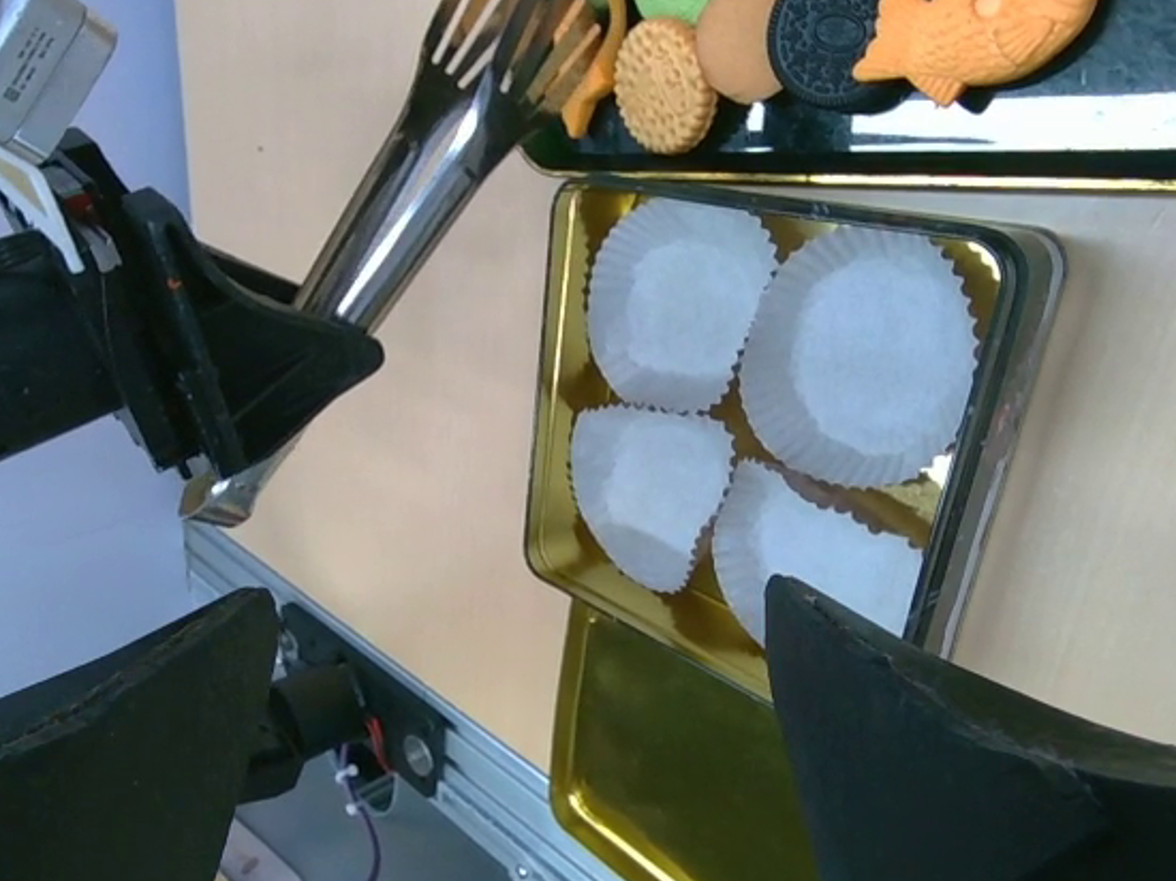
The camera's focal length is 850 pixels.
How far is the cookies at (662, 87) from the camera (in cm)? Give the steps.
Physical size ≈ 4.9 cm
Edges: (638, 24), (686, 150)
Size in pixels = √((686 - 638)² + (150 - 24)²) = 135 px
Depth = focal length · physical size / size in pixels = 850 · 4.9 / 135 = 30.9 cm
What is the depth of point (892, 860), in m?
0.094
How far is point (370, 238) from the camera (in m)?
0.308
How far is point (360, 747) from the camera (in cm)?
65.4
